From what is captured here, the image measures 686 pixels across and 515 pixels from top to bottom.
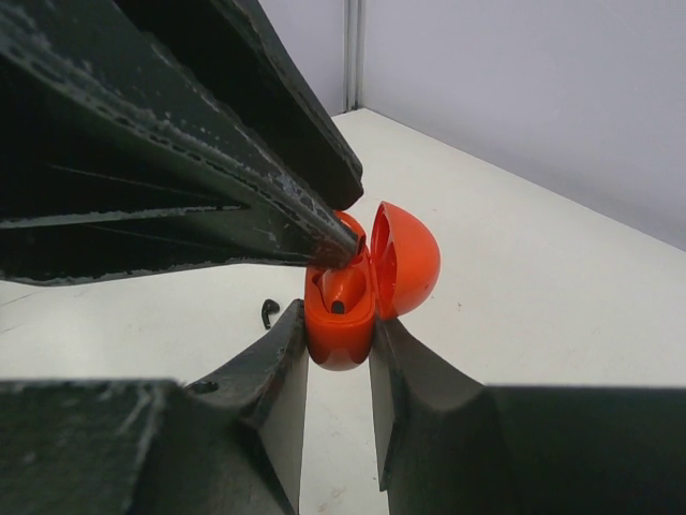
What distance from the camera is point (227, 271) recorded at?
45.2 cm

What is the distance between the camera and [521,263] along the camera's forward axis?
47.4cm

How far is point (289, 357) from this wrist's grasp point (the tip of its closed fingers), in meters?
0.057

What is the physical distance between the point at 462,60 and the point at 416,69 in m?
0.101

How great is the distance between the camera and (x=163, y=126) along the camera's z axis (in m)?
0.062

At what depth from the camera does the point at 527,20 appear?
0.556m

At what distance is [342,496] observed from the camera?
11.02 inches

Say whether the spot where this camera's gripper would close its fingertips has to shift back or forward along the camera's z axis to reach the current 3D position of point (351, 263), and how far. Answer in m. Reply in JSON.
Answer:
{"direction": "back", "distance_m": 0.028}

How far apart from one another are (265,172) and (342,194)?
4.5 centimetres

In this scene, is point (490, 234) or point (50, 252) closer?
point (50, 252)

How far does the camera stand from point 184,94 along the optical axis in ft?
0.214

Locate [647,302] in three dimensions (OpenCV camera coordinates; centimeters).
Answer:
(31.6, 4.3, 42.9)

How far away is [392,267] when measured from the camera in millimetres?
115

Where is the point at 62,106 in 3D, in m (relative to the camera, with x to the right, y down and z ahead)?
(-0.042, -0.023, 0.062)

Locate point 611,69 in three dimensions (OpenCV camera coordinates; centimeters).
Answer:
(32.4, -23.2, 50.2)

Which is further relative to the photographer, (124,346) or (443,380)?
(124,346)

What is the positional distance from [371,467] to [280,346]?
234 millimetres

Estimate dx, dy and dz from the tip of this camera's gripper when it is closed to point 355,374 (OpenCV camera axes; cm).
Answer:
(1.0, 8.0, 20.5)

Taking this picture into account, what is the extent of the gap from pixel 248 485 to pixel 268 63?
8.0cm

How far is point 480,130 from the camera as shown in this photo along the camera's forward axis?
682mm

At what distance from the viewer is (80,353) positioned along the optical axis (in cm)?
36.5

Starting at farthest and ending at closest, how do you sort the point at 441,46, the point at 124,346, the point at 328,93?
1. the point at 328,93
2. the point at 441,46
3. the point at 124,346

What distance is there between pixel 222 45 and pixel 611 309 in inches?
18.03

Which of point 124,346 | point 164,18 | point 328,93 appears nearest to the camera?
point 164,18

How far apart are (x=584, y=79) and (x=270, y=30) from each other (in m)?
0.575

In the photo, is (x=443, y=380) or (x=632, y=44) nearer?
(x=443, y=380)

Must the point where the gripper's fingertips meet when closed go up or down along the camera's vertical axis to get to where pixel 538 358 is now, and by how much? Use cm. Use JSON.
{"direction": "down", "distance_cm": 7.1}
